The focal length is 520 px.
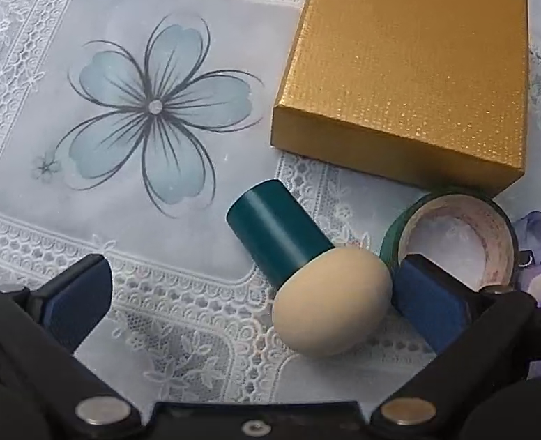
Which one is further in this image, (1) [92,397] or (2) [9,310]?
(2) [9,310]

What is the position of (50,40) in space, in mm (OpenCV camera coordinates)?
(-93, -73, 196)

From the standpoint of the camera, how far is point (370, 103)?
6.19 inches

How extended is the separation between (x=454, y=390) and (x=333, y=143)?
4.44 inches

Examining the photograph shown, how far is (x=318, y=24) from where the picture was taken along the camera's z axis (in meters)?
0.16

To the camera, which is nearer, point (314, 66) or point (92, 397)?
point (92, 397)

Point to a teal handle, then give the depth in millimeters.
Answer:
(279, 233), 161 millimeters

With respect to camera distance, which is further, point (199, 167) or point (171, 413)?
point (199, 167)

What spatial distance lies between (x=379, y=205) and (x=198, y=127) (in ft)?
0.24

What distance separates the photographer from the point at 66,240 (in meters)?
0.18

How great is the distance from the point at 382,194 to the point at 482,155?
43 millimetres

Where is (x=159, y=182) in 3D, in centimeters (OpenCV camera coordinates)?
(-4.0, -1.3, 18.6)

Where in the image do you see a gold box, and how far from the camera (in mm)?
[406,54], 162 mm

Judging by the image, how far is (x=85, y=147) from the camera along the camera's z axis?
0.19 meters

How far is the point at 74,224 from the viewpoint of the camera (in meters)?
0.18

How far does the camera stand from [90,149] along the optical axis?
18.7cm

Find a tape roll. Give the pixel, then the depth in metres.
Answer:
(451, 235), 0.186 metres

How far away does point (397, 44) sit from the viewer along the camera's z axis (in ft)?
0.53

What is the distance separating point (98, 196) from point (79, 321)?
0.07 metres

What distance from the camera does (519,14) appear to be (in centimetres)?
16.8
